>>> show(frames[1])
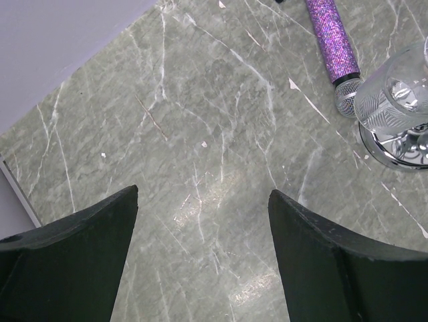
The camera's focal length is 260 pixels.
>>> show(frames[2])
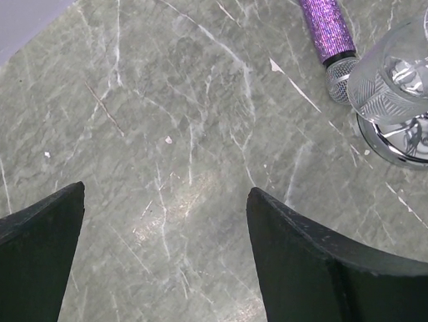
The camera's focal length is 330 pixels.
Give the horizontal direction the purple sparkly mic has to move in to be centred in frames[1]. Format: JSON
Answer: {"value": "left"}
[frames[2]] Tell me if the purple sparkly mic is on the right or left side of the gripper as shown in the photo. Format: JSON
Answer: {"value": "right"}
